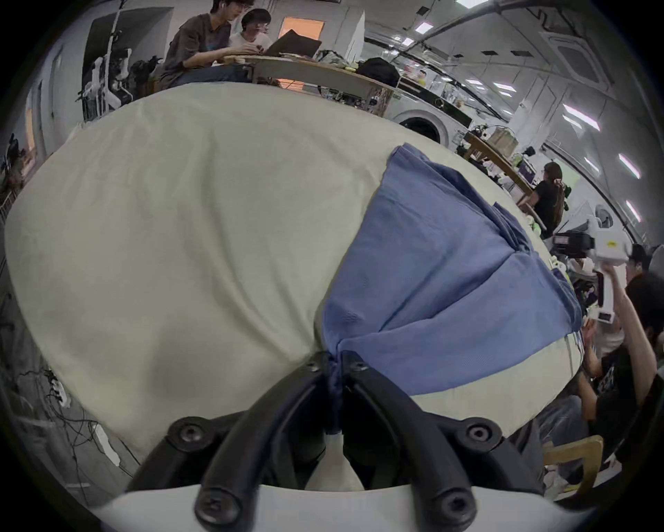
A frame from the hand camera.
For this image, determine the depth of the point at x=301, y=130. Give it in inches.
10.3 inches, roughly.
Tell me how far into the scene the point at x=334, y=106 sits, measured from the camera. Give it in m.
Estimated at 0.556 meters.
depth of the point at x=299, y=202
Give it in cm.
Close to 15.5 centimeters.
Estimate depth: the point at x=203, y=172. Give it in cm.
It's roughly 14.0 centimeters from the lens.
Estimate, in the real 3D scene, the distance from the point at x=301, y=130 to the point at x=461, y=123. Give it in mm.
They're about 1347 millimeters apart.
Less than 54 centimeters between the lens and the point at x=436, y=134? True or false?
False
